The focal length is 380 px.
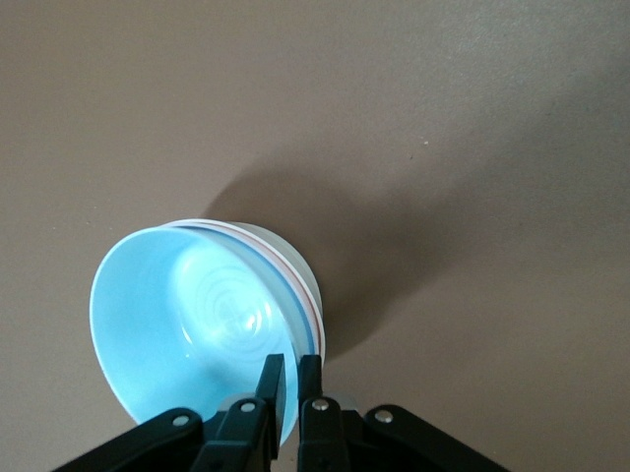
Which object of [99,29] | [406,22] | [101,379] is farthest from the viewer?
[101,379]

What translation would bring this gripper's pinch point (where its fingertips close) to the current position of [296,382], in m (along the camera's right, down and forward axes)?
(0.001, 0.008, 0.014)

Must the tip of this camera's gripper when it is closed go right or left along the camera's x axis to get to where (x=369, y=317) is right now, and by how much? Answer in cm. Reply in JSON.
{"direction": "right", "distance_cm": 4.2}

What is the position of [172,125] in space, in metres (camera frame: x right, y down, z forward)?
(-0.086, -0.067, 0.226)

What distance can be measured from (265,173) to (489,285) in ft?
0.46

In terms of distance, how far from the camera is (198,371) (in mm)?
221

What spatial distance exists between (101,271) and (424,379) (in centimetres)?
18.7

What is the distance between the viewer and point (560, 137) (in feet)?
0.60

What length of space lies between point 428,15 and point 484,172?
0.08m

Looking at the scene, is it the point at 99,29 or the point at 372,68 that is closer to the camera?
the point at 372,68

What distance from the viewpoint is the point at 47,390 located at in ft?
1.00

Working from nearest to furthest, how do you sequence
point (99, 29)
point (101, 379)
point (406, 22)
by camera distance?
1. point (406, 22)
2. point (99, 29)
3. point (101, 379)

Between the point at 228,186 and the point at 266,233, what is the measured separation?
3.8 centimetres

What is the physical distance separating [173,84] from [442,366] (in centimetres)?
22.9

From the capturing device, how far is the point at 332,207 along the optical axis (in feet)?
0.72

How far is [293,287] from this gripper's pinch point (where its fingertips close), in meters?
0.04

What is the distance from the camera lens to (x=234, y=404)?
0.12 m

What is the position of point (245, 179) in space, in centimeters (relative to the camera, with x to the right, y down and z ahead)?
(-4.2, -3.4, 22.4)

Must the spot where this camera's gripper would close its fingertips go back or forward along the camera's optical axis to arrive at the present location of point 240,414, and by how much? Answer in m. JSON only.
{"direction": "back", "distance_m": 0.050}

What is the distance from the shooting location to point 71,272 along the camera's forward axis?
269 millimetres

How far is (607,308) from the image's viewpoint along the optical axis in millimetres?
195

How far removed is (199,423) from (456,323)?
0.513ft

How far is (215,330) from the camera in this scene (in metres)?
0.22

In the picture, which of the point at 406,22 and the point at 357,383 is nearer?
the point at 406,22

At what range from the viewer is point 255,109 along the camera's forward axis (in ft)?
0.70

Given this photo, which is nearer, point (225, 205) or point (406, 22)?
point (406, 22)

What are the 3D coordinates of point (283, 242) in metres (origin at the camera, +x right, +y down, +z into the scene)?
(-0.019, 0.003, 0.220)
